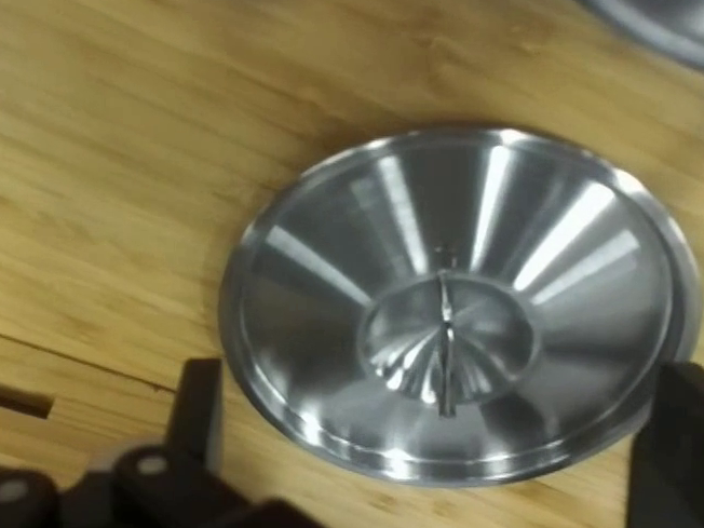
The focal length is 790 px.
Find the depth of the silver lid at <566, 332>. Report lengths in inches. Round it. It's roughly 8 inches from the lens.
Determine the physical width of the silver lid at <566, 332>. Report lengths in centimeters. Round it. The silver lid at <566, 332>: about 12 centimeters.
